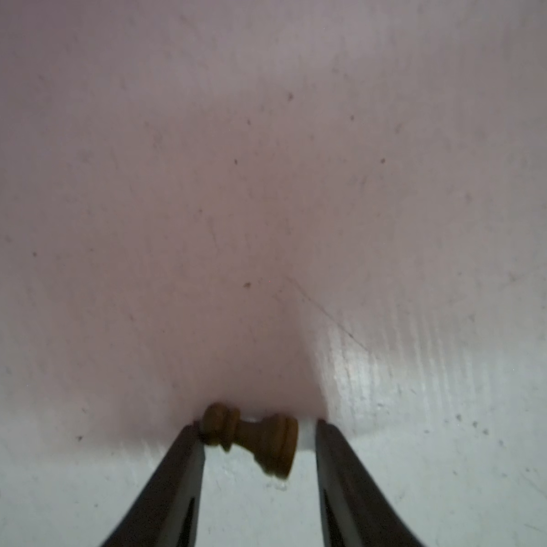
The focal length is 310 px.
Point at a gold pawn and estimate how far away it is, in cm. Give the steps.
Location: (269, 437)
Endpoints: (200, 423), (295, 450)
Size in pixels = sqrt((295 - 200)^2 + (450 - 423)^2) = 99 px
True size: about 2.9 cm
Distance from the camera = focal length * true size / size in pixels = 310 * 2.9 / 99 = 9.1 cm
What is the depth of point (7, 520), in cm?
10.2
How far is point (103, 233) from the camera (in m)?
0.08
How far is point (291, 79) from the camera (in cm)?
7.0
